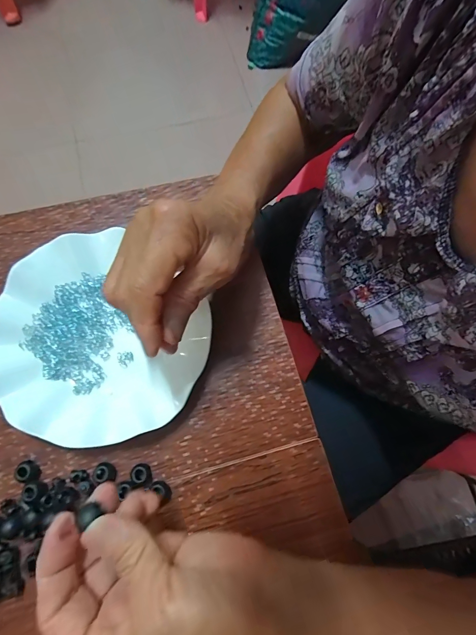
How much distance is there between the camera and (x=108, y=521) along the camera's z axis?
16.0 cm

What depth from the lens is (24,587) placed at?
0.741 feet

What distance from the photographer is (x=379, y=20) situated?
200 mm

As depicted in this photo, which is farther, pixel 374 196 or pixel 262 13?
pixel 262 13

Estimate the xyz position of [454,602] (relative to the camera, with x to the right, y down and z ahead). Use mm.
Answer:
(137, 181, 202)

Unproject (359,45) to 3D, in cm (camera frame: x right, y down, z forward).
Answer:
(8.4, -18.8, 22.5)

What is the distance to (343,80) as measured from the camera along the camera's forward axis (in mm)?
248

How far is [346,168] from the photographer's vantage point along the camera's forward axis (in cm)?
27.7

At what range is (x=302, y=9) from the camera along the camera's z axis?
1035mm

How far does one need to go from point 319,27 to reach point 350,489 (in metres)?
1.350

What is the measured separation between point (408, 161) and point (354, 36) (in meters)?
0.100

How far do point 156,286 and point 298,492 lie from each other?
0.201m

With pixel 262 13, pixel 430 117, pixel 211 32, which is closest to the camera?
pixel 430 117

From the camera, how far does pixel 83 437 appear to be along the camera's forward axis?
24.5 cm

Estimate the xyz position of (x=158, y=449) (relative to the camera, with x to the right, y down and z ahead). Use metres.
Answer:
(-0.065, 0.109, 0.262)

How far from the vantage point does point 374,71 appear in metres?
0.221

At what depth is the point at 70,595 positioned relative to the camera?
6.10 inches

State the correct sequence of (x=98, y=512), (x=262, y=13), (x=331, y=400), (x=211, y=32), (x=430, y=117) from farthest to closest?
1. (x=211, y=32)
2. (x=262, y=13)
3. (x=331, y=400)
4. (x=430, y=117)
5. (x=98, y=512)

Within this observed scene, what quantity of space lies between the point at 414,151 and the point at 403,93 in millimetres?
35

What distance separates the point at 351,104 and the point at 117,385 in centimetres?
29.8

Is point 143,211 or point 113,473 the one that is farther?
point 113,473

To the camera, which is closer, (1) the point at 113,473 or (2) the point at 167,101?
(1) the point at 113,473

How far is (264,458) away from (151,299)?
0.169m
